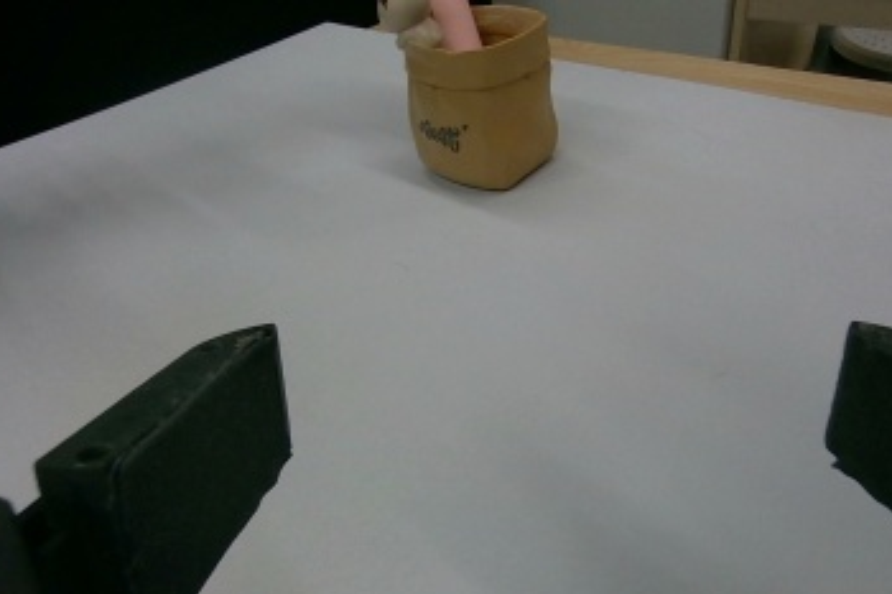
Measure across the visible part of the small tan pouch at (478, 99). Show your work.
True span ≈ 7.5 cm
Opposite edges: (410, 106), (549, 92)
Span in the image = √((549 − 410)² + (106 − 92)²) = 140 px
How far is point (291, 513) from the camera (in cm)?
17.6
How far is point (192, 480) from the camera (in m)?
0.066
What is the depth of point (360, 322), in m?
0.241
